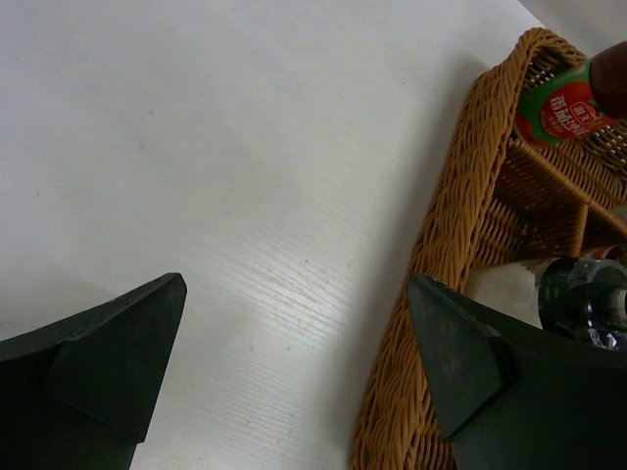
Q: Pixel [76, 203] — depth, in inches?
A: roughly 8.7 inches
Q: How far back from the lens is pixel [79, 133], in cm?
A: roughly 22.7 centimeters
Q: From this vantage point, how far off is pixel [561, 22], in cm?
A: roughly 44.5 centimeters
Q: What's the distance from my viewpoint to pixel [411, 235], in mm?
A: roughly 304 millimeters
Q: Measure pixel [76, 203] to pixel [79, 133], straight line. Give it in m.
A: roughly 0.043 meters
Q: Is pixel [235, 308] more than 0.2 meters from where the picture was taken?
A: yes
